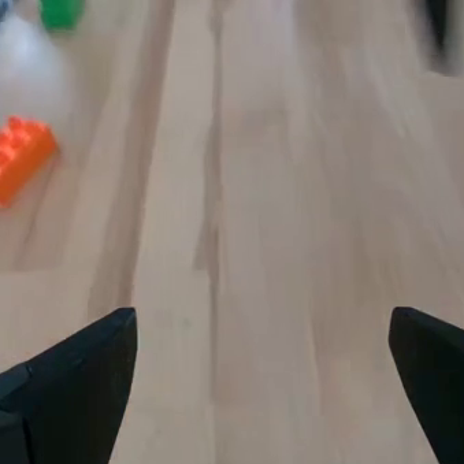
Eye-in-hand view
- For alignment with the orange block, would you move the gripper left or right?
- left
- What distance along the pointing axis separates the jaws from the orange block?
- around 7.6 inches
